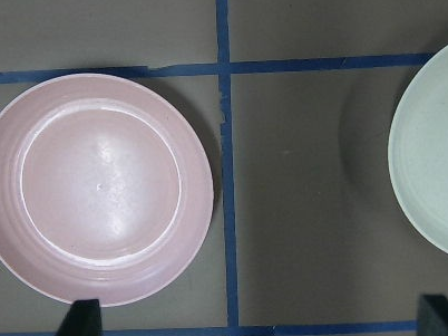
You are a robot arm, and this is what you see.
The lateral shift required before the jaws line up with the pink plate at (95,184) is 12.2 centimeters left.
